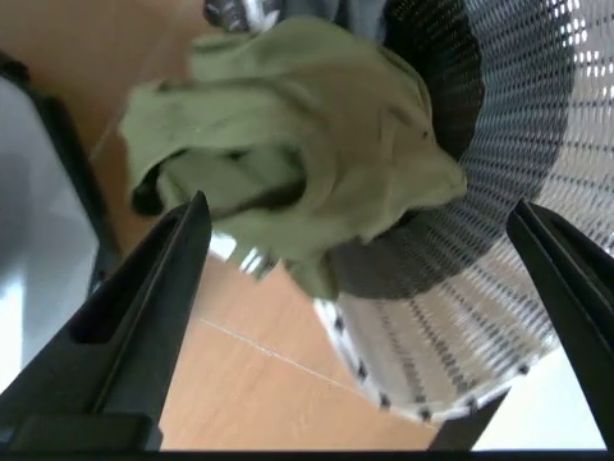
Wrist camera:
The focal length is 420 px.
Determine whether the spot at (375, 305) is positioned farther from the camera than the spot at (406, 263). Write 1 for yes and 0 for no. 0
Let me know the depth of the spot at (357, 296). ~417 millimetres
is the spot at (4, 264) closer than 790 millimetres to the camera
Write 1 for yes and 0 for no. 1
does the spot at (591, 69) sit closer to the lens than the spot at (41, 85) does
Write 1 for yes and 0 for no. 1
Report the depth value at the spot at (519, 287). ~356 millimetres
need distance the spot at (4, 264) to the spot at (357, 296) ~343 millimetres
